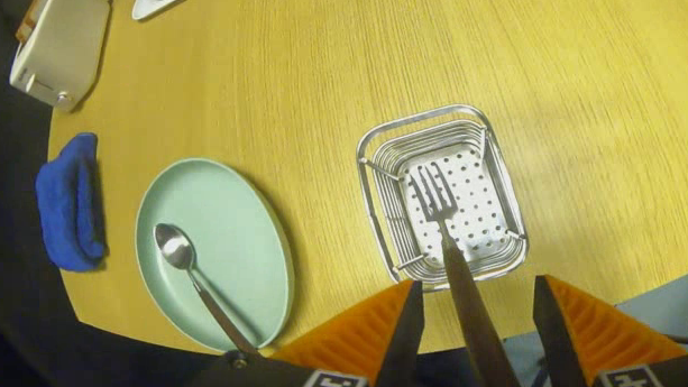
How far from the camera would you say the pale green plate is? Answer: 33.7 centimeters.
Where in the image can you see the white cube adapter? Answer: No white cube adapter visible.
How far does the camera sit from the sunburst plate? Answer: Not visible.
